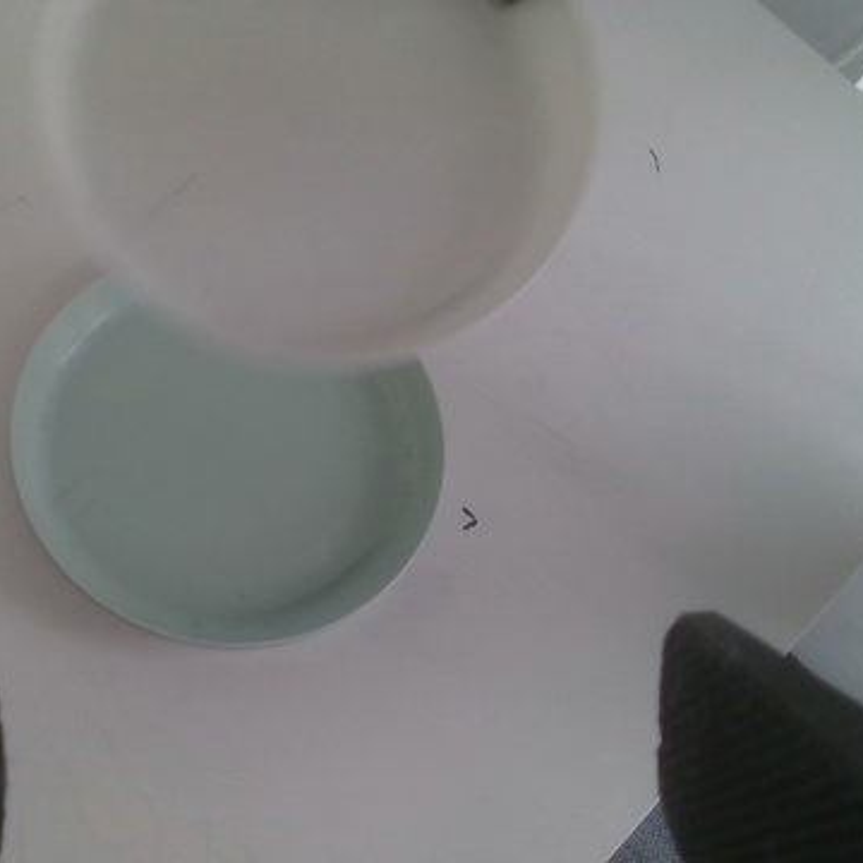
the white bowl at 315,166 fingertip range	27.9 cm
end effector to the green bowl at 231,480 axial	34.4 cm
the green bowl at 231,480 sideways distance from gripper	left by 3.5 cm
